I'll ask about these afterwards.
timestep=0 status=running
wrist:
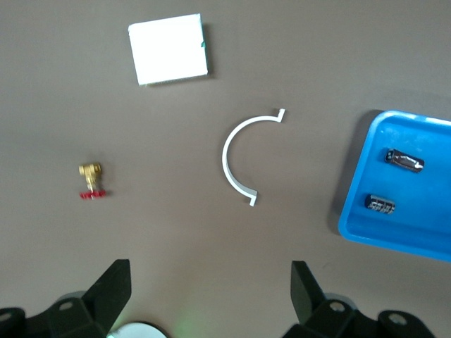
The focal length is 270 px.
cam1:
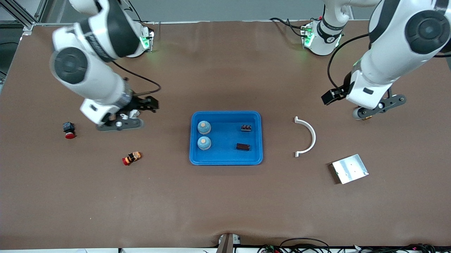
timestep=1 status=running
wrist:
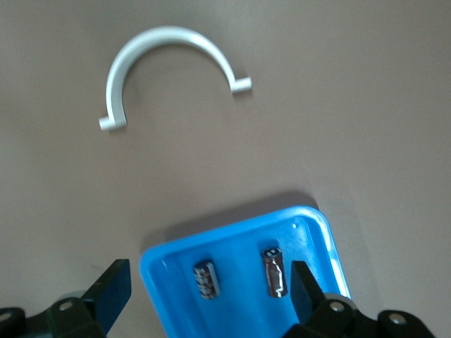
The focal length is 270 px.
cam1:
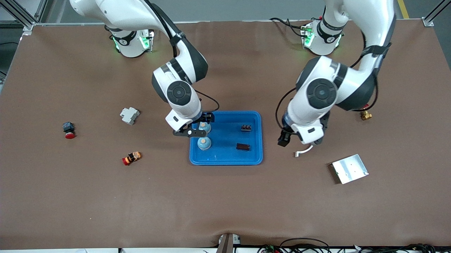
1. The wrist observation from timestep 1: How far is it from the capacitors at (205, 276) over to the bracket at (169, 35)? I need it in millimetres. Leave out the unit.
310
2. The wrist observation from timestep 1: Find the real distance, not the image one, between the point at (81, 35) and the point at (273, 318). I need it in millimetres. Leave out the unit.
475
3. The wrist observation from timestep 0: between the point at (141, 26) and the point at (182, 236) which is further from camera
point at (182, 236)
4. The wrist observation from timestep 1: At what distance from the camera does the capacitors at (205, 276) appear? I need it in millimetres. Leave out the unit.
371
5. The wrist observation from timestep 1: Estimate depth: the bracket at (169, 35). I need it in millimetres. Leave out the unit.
321
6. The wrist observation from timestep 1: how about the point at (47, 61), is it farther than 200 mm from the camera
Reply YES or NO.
YES
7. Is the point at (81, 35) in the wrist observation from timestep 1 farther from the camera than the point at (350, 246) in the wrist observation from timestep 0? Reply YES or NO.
NO
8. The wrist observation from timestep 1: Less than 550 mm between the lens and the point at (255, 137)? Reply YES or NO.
YES
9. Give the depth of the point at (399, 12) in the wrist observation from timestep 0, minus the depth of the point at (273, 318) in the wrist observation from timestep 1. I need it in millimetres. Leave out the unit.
68
